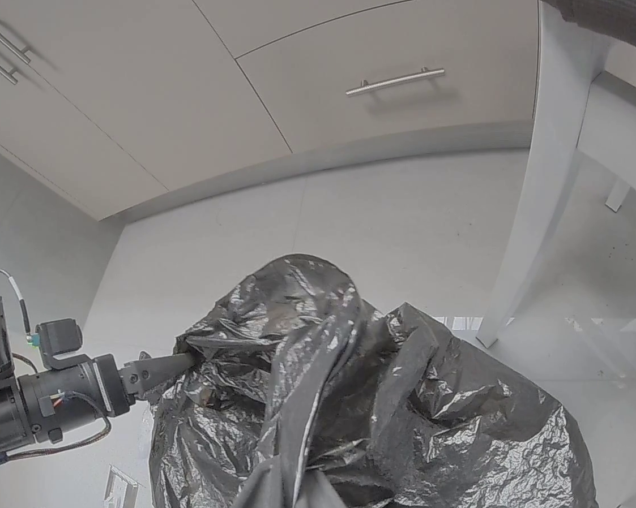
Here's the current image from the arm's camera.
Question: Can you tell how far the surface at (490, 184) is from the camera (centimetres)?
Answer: approximately 53.5 centimetres

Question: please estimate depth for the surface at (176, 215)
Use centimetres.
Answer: approximately 87.3 centimetres

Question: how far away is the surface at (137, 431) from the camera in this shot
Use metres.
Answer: approximately 0.509 metres

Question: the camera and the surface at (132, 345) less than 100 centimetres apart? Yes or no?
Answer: yes

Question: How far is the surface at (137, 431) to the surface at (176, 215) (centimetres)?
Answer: approximately 64.3 centimetres

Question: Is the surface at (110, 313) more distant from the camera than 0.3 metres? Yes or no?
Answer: yes

